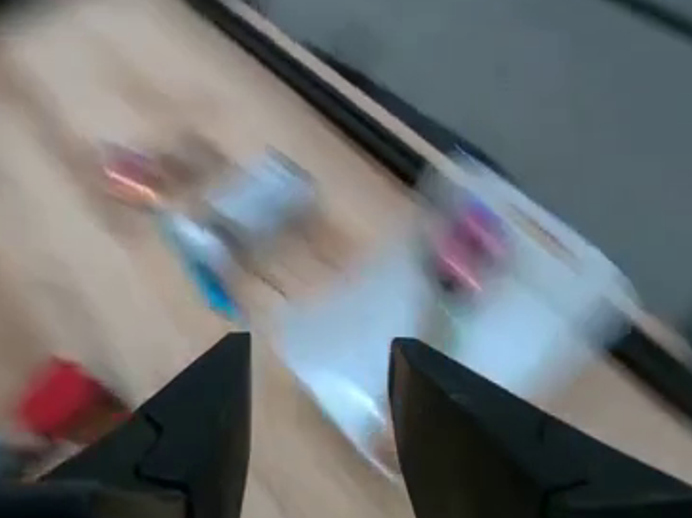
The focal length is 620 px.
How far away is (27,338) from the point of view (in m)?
0.48

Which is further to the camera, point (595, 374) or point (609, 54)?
point (609, 54)

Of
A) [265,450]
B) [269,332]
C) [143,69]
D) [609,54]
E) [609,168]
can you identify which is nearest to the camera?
[265,450]

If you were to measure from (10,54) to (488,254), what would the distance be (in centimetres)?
56.5

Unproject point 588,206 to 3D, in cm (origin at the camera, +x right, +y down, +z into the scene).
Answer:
(57.6, -12.7, 158.1)

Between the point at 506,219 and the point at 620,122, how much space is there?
1424 mm

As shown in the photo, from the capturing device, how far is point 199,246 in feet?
1.56

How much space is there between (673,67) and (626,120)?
25.1 cm

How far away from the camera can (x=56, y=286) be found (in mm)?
500

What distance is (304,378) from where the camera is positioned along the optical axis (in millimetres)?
425

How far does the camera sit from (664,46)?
185.5 cm

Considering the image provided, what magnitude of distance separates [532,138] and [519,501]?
68.13 inches

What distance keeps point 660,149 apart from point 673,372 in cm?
138.9

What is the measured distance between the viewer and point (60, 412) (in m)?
0.36

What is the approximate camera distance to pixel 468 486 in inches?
2.97

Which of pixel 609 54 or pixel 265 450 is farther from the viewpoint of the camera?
pixel 609 54

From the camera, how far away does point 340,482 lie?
0.42 m

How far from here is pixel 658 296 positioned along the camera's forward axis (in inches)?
57.24

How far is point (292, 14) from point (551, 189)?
996mm

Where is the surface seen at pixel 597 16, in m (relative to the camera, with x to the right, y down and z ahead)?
(0.734, -0.719, 1.933)

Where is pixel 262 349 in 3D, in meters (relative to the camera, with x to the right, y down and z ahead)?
(-0.066, 0.070, 0.471)

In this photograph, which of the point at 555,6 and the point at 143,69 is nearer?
the point at 143,69

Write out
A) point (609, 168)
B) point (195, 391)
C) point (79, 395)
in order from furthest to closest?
point (609, 168) > point (79, 395) > point (195, 391)
